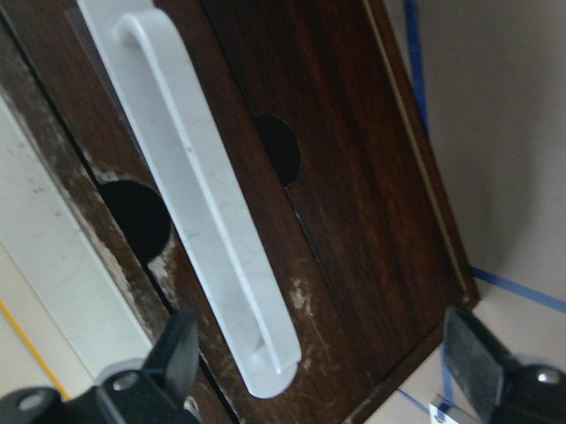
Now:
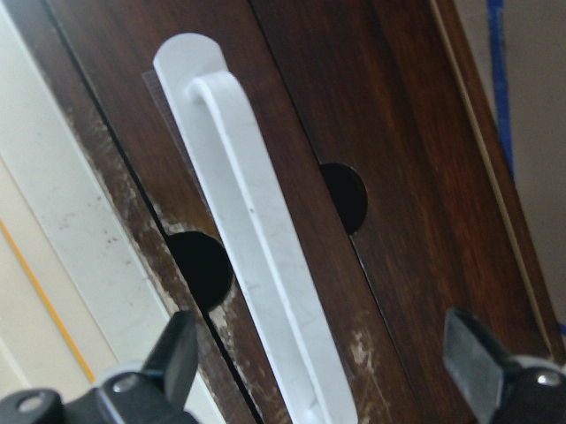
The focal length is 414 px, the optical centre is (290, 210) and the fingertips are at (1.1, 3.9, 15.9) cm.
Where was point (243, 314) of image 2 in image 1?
[184, 263]
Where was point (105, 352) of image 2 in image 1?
[37, 309]
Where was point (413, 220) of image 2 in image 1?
[342, 173]
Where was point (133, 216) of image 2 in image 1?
[62, 163]
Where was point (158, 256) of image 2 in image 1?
[91, 205]
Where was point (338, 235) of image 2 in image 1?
[273, 186]
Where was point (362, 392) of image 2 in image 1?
[302, 335]
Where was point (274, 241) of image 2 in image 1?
[213, 180]
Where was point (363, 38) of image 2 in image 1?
out of view
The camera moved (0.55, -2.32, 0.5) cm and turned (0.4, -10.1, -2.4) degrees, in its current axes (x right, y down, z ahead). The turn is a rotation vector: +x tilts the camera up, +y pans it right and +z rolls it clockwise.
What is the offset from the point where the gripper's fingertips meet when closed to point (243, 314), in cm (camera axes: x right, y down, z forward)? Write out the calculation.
In image 1: (184, 263)
Lens distortion: small
With the camera's turn undone = (184, 263) rotated by (-0.4, 10.1, 2.4) degrees = (257, 262)
Shift in y = 262 − 314 = -52 px
Pixels from centre = 262 − 210 = 52 px
Depth = (focal length × move down − pixels from centre × move ahead) ÷ shift = (414 × (-2.32) − 52 × 0.5) ÷ (-52) = (-960.48 − 26) ÷ (-52) = -986.48 ÷ (-52) = 19.0 cm
Right of the camera = (x − centre x) × depth ÷ focal length = (243 − 290) × 19.0 ÷ 414 = -2.2 cm
Down from the camera = (y − centre y) × depth ÷ focal length = (314 − 210) × 19.0 ÷ 414 = 4.8 cm
Offset = (right, down, depth) − fingertips = (-2.2, 4.8, 19.0) − (1.1, 3.9, 15.9) = (-3.3, 0.9, 3.1) cm
Between the fingers? no
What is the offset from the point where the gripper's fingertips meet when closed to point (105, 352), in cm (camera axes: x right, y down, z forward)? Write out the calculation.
In image 1: (37, 309)
Lens distortion: small
With the camera's turn undone = (37, 309) rotated by (-0.4, 10.1, 2.4) degrees = (125, 295)
Shift in y = 295 − 352 = -57 px
Pixels from centre = 295 − 210 = 85 px
Depth = (focal length × move down − pixels from centre × move ahead) ÷ shift = (414 × (-2.32) − 85 × 0.5) ÷ (-57) = (-960.48 − 42.5) ÷ (-57) = -1002.98 ÷ (-57) = 17.6 cm
Right of the camera = (x − centre x) × depth ÷ focal length = (105 − 290) × 17.6 ÷ 414 = -7.9 cm
Down from the camera = (y − centre y) × depth ÷ focal length = (352 − 210) × 17.6 ÷ 414 = 6.0 cm
Offset = (right, down, depth) − fingertips = (-7.9, 6.0, 17.6) − (1.1, 3.9, 15.9) = (-9.0, 2.1, 1.7) cm
Between the fingers? no
